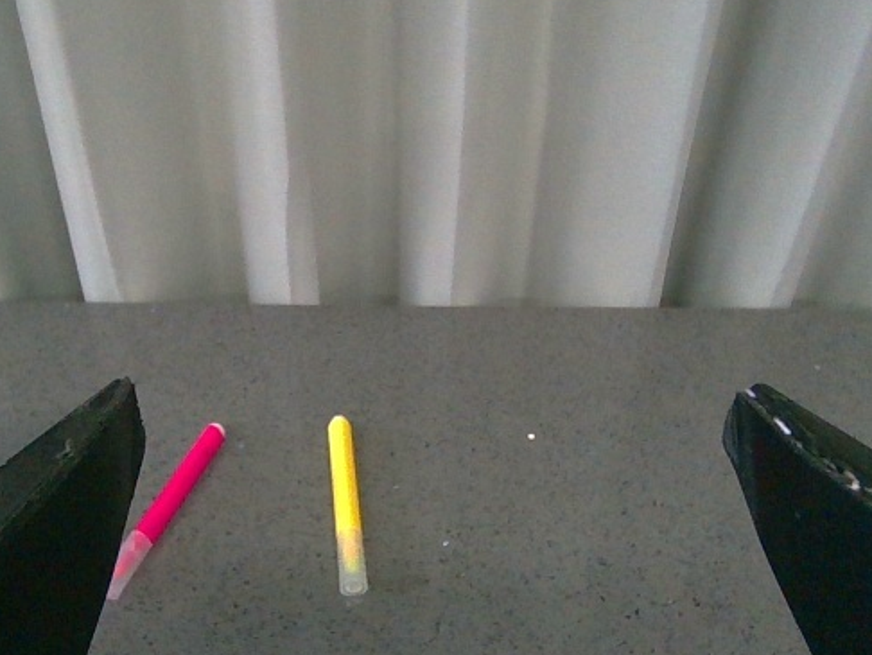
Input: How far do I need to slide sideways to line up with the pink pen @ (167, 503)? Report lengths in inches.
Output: Left: 5.1 in
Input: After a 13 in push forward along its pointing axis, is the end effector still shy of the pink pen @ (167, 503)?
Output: No
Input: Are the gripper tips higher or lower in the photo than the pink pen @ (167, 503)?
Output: Higher
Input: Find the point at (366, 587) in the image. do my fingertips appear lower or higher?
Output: Higher
